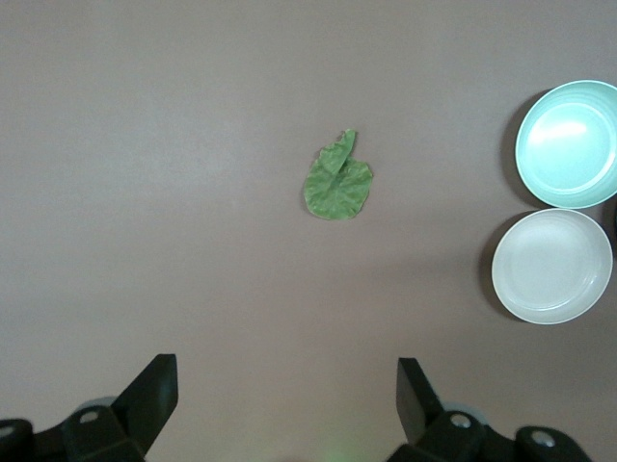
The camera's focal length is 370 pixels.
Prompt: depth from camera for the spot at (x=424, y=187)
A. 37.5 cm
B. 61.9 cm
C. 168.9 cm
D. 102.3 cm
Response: B. 61.9 cm

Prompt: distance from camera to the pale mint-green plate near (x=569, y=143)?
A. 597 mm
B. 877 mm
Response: A. 597 mm

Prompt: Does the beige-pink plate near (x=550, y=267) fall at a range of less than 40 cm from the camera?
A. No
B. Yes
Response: A. No

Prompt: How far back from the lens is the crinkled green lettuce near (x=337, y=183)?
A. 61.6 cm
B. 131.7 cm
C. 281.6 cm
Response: A. 61.6 cm

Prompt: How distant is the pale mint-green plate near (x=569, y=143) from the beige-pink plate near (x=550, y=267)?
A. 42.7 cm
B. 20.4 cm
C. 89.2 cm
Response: B. 20.4 cm

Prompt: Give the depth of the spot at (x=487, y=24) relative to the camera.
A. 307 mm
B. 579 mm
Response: B. 579 mm

